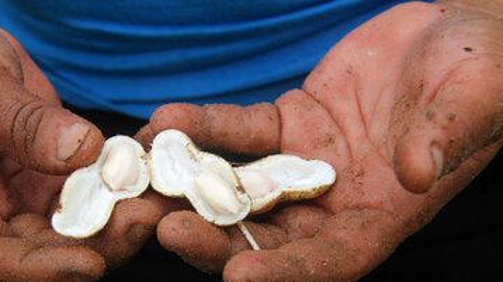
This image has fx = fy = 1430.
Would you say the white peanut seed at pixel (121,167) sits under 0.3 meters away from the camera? no
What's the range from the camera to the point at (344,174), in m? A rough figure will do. approximately 0.41 meters
